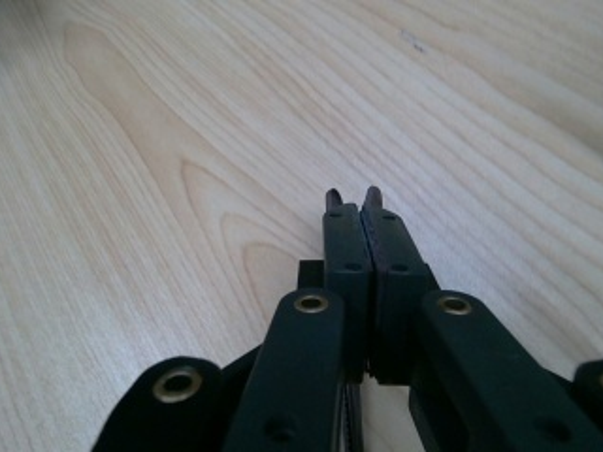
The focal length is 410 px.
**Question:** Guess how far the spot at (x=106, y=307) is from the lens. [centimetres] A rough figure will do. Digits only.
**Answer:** 13

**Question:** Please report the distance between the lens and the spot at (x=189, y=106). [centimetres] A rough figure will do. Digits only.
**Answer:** 17

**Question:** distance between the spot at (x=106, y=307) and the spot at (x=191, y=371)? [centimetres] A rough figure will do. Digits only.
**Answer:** 8

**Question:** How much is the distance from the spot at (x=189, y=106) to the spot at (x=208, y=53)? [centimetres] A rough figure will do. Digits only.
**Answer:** 3

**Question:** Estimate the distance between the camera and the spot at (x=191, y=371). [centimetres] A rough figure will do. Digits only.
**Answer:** 6

